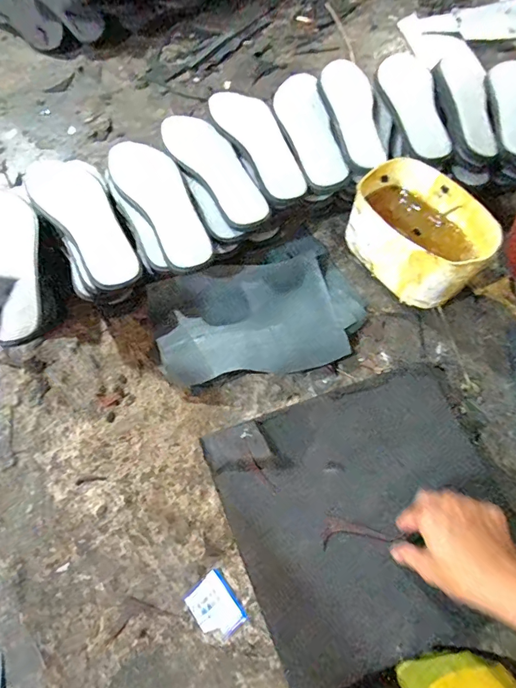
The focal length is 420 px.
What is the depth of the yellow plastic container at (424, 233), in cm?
63.3
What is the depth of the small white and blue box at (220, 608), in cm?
50.0
